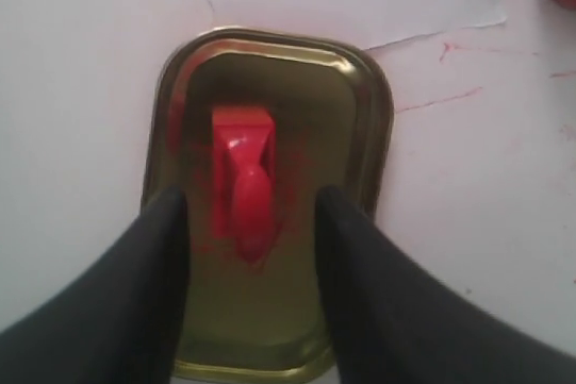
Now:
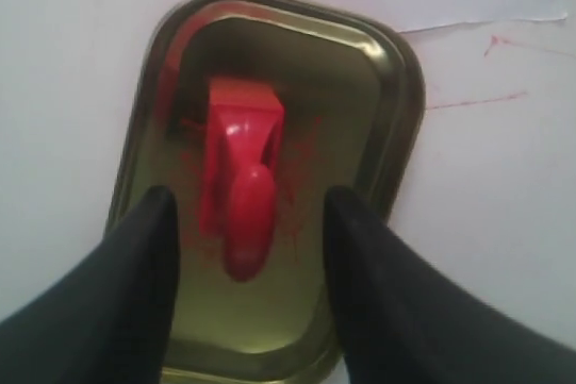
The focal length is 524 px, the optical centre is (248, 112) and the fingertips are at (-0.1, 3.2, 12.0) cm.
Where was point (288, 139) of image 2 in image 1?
[283, 152]
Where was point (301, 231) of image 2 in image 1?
[298, 228]
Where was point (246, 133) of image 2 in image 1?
[244, 145]
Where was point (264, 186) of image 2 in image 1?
[259, 181]
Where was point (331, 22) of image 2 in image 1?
[308, 48]
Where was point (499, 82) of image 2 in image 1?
[456, 82]
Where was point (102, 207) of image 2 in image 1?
[129, 217]
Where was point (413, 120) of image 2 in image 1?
[386, 123]
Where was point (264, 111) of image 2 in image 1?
[258, 126]
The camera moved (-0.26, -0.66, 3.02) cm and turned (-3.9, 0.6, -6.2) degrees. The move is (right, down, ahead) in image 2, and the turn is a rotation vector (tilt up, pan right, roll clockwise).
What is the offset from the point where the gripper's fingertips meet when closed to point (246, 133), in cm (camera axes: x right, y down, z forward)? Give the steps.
Same point in image 1: (244, 145)
Lens distortion: small
Without the rotation = (244, 145) rotated by (3.9, -0.6, 6.2) degrees = (237, 108)
Parallax in y = 108 - 133 = -25 px
Pixels from centre = 108 - 112 = -4 px
Depth = (focal length * move down - pixels from centre * move ahead) / parallax = (524 * (-0.66) - (-4) * 3.02) / (-25) = (-345.84 - (-12.08)) / (-25) = -333.76 / (-25) = 13.4 cm
Right of the camera = (x - centre x) * depth / focal length = (246 - 248) * 13.4 / 524 = -0.1 cm
Down from the camera = (y - centre y) * depth / focal length = (133 - 112) * 13.4 / 524 = 0.5 cm
Offset = (right, down, depth) - fingertips = (-0.1, 0.5, 13.4) - (-0.1, 3.2, 12.0) = (0.0, -2.7, 1.4) cm
Between the fingers? no
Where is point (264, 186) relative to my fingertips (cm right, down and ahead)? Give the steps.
Same point in image 1: (259, 181)
Lens distortion: small
Without the rotation = (259, 181) rotated by (3.9, -0.6, 6.2) degrees = (248, 146)
Parallax in y = 146 - 186 = -40 px
Pixels from centre = 146 - 112 = 34 px
Depth = (focal length * move down - pixels from centre * move ahead) / parallax = (524 * (-0.66) - 34 * 3.02) / (-40) = (-345.84 - 102.68) / (-40) = -448.52 / (-40) = 11.2 cm
Right of the camera = (x - centre x) * depth / focal length = (264 - 248) * 11.2 / 524 = 0.3 cm
Down from the camera = (y - centre y) * depth / focal length = (186 - 112) * 11.2 / 524 = 1.6 cm
Offset = (right, down, depth) - fingertips = (0.3, 1.6, 11.2) - (-0.1, 3.2, 12.0) = (0.4, -1.6, -0.8) cm
Between the fingers? maybe
